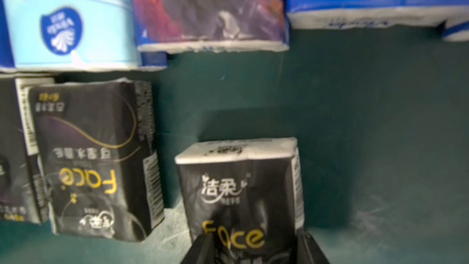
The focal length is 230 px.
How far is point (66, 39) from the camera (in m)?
0.081
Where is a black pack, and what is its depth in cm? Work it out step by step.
Location: (93, 119)
Edge pixels: (89, 83), (105, 237)
Size in the image = √((105 - 89)² + (237 - 83)²) = 155 px
Real size ≈ 6.1 cm
Depth = focal length × real size / size in the image = 230 × 6.1 / 155 = 9.1 cm
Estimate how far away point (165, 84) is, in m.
0.108
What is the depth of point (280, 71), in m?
0.098
